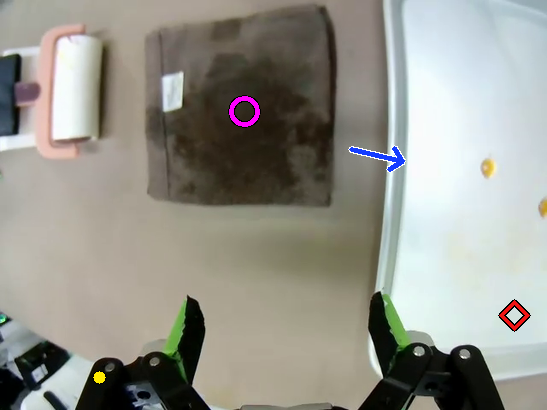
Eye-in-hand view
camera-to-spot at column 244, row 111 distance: 9.4 inches
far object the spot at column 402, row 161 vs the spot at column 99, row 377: The spot at column 402, row 161
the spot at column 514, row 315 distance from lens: 8.7 inches
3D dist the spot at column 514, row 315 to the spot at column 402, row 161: 7.5 inches
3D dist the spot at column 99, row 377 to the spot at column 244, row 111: 8.3 inches
